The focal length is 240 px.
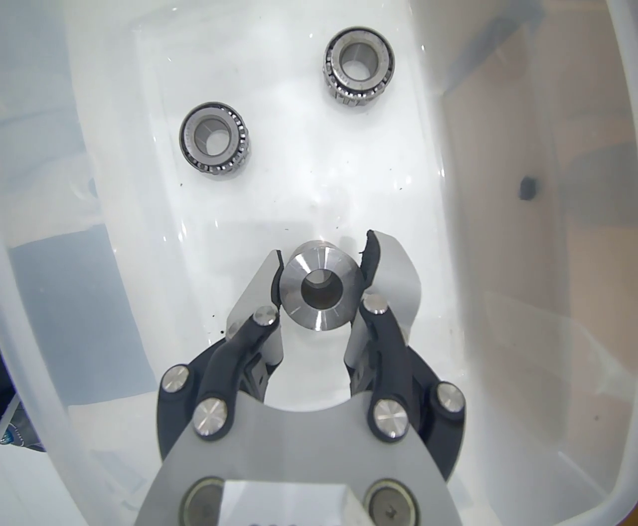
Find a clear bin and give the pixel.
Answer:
(30, 348)

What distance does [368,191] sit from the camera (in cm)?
14.6

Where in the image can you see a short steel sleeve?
(320,291)

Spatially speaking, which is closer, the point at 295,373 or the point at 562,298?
the point at 562,298

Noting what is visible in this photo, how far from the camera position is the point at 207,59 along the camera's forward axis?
137mm

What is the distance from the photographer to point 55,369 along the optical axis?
165 millimetres

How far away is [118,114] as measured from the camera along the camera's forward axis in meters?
0.14

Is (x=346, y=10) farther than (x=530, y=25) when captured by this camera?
Yes

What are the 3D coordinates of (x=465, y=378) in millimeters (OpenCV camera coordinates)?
(109, 88, 161)

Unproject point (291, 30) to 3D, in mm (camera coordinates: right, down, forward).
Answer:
(-11, -132, 134)

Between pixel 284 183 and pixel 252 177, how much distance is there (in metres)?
0.02

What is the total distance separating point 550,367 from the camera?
0.331 ft

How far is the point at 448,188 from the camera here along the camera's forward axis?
0.14m

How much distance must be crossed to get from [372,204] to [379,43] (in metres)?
0.09

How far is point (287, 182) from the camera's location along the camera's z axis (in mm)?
146

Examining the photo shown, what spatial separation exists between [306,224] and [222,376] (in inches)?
3.95

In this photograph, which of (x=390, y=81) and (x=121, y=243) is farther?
(x=121, y=243)

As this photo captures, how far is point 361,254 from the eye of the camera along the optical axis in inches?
5.95

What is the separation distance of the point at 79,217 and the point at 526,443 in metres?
0.31
